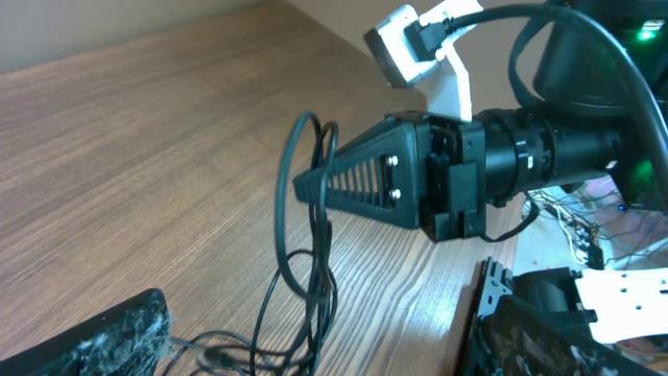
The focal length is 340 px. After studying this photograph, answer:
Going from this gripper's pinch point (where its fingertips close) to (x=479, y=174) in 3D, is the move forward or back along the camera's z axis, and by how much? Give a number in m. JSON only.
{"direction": "forward", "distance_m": 0.083}

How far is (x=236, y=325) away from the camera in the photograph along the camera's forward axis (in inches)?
14.90

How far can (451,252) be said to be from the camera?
1.853ft

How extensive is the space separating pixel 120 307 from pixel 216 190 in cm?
41.5

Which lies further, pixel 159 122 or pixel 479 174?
pixel 159 122

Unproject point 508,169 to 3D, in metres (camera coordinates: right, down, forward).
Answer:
(0.106, -0.012, 0.205)

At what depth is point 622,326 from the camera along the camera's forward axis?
1.068ft

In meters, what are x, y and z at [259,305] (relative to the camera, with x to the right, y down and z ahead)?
(-0.089, 0.138, 0.401)

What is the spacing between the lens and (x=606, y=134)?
208 millimetres

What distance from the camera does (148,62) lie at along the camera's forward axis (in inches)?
22.86

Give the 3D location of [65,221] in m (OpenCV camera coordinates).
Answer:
(-0.305, 0.037, 0.378)

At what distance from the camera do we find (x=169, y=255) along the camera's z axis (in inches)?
15.66

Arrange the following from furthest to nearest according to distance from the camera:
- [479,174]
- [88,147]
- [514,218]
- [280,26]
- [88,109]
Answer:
[280,26], [514,218], [88,109], [88,147], [479,174]

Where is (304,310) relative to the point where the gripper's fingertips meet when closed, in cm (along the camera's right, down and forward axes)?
(-3.6, 11.6, 32.1)

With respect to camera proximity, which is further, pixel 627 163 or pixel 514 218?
pixel 514 218

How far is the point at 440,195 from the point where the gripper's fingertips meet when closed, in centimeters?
11.4

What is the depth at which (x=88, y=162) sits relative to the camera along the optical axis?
0.431 m

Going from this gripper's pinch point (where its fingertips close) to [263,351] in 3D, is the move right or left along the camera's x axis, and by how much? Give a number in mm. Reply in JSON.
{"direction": "left", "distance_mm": 78}

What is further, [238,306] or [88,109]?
[88,109]

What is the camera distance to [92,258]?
0.367m

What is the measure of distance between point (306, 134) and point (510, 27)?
0.500 m

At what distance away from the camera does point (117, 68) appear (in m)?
0.547

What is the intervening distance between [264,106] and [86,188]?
313mm

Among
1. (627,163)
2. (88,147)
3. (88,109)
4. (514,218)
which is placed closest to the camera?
(627,163)

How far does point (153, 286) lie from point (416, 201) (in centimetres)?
31.8

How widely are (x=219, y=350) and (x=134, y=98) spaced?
399 mm

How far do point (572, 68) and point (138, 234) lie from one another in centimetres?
44.0
